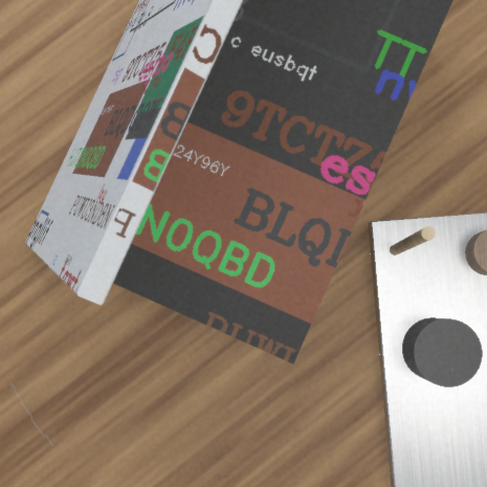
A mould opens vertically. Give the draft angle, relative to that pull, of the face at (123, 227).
62°

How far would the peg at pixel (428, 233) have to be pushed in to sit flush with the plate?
63 mm

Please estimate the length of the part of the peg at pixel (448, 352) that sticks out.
25 mm

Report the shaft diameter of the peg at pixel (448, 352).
24 mm

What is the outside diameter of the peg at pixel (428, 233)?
4 mm

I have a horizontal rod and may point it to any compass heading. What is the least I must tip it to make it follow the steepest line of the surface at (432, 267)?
0°

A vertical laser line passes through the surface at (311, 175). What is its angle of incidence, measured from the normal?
0°

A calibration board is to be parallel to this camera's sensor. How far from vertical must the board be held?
84°

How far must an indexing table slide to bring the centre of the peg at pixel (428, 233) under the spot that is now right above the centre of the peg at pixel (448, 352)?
41 mm

